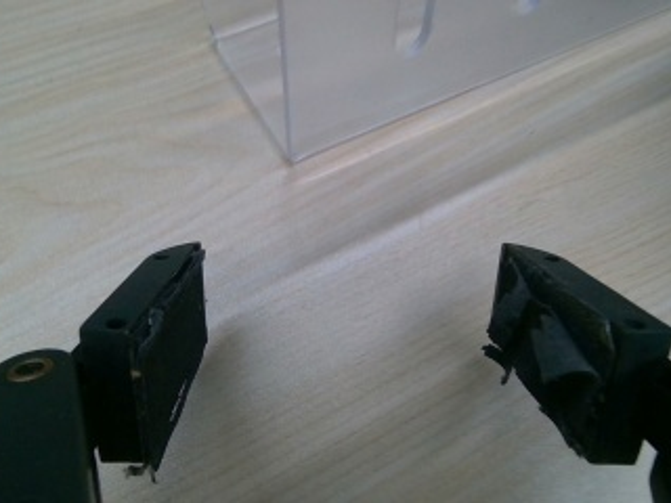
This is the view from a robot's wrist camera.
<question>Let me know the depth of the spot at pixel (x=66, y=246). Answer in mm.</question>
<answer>It's roughly 125 millimeters from the lens.</answer>
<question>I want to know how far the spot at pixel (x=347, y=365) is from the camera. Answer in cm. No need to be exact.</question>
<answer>Roughly 11 centimeters.</answer>
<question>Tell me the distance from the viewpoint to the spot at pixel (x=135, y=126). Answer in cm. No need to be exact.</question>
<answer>Looks like 15 centimeters.</answer>
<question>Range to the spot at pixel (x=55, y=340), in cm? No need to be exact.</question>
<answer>Around 11 centimeters.</answer>
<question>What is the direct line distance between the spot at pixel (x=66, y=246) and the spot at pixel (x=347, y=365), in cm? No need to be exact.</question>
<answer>Somewhere around 9 centimeters.</answer>
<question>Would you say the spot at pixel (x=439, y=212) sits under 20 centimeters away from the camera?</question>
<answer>Yes</answer>
